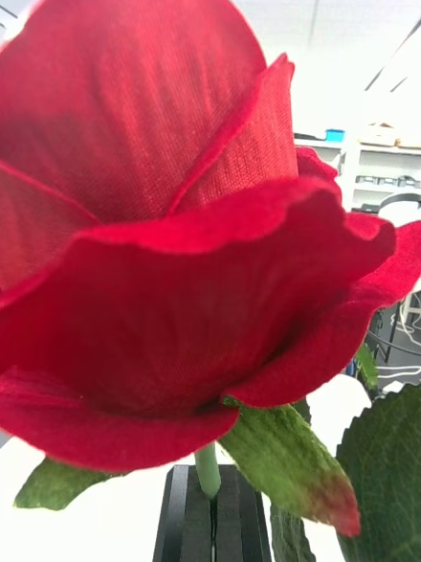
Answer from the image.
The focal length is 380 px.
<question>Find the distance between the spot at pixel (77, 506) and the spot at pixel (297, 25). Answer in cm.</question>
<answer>The distance separating the spot at pixel (77, 506) and the spot at pixel (297, 25) is roughly 444.3 cm.</answer>
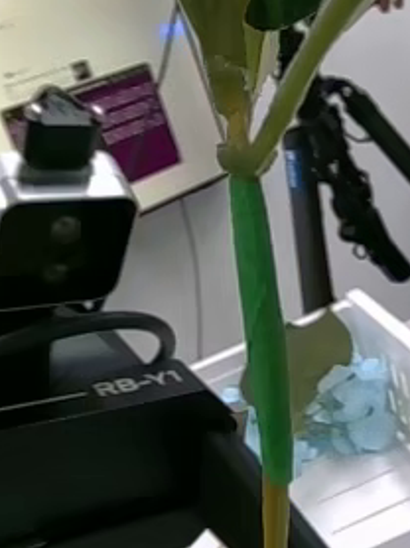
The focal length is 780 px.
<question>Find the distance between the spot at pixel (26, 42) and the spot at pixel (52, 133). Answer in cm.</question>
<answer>The distance separating the spot at pixel (26, 42) and the spot at pixel (52, 133) is roughly 174.1 cm.</answer>
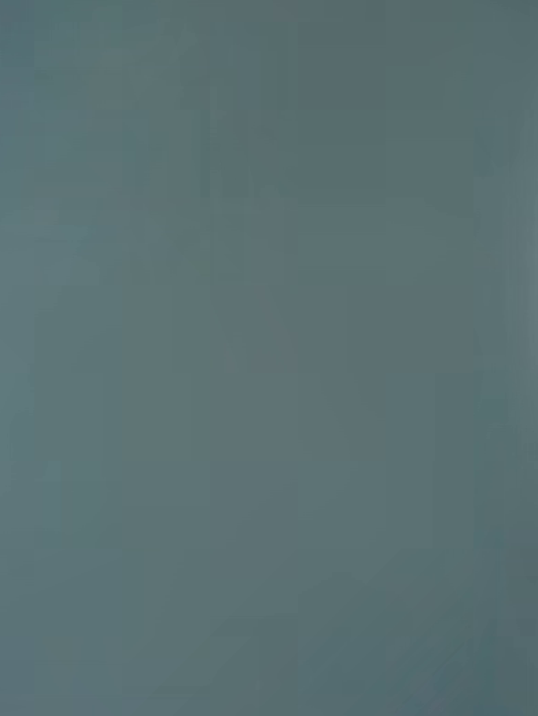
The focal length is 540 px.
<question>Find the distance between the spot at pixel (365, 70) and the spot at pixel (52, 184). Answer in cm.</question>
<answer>The distance separating the spot at pixel (365, 70) and the spot at pixel (52, 184) is roughly 5.0 cm.</answer>
